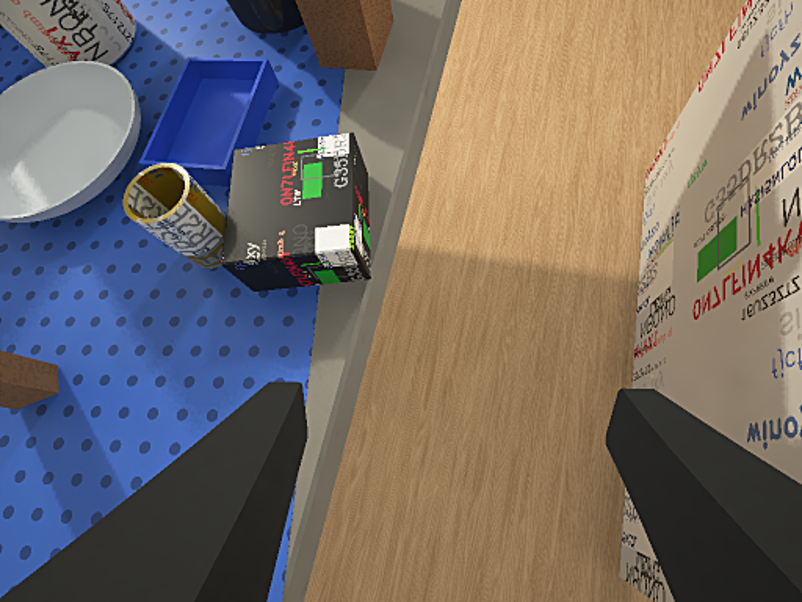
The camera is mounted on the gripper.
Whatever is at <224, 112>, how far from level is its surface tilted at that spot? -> ~0°
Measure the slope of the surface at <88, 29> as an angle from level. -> ~90°
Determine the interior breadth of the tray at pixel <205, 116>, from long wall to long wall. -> ~5 cm
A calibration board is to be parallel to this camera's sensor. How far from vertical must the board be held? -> ~67°
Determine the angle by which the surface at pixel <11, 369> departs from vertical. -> ~0°
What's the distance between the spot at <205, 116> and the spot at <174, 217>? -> ~11 cm
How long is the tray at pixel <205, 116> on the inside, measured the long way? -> ~7 cm
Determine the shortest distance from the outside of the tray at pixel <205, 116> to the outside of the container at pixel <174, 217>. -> ~2 cm
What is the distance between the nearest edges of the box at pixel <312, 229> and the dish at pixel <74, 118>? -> ~8 cm
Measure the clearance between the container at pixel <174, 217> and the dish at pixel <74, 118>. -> ~5 cm
